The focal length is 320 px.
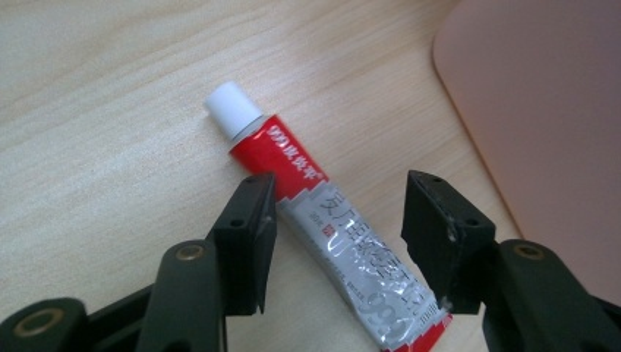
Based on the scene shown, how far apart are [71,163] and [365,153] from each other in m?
0.107

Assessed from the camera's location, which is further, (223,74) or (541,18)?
(223,74)

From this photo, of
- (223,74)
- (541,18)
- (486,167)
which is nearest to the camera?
(541,18)

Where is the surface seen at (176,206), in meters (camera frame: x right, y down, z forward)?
(-0.048, 0.011, 0.114)

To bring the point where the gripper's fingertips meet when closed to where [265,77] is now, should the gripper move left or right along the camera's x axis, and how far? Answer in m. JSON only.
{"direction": "left", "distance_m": 0.027}

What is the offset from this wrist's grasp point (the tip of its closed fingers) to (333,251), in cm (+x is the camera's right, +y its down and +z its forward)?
(-0.1, 2.0, 0.2)

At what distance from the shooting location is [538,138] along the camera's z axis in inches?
4.61

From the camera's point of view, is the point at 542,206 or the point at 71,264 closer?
the point at 71,264

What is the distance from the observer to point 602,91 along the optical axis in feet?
0.301

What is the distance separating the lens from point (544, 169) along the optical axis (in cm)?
12.2

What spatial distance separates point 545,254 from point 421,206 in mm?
30

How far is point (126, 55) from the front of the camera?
0.111 m

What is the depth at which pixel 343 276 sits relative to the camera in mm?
116

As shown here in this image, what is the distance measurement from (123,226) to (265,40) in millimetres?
86

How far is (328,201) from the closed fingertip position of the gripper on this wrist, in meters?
0.004

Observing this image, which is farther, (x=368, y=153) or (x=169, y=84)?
(x=368, y=153)

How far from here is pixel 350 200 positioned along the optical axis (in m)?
0.132

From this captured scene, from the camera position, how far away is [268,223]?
0.084 metres

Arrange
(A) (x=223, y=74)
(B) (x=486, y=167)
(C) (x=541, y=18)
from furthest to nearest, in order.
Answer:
(B) (x=486, y=167) > (A) (x=223, y=74) > (C) (x=541, y=18)

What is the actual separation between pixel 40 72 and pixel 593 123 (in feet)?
0.585

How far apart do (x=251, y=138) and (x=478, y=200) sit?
4.31 inches

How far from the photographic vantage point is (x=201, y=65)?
118 mm

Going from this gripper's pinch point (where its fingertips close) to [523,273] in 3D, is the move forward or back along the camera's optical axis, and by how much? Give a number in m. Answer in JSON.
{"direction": "back", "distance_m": 0.055}

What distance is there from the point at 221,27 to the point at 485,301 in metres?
0.123

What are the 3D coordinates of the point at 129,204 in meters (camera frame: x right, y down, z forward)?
(-0.063, 0.010, 0.110)

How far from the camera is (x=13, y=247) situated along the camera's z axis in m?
0.100

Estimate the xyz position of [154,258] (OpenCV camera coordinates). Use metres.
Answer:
(-0.055, 0.029, 0.111)
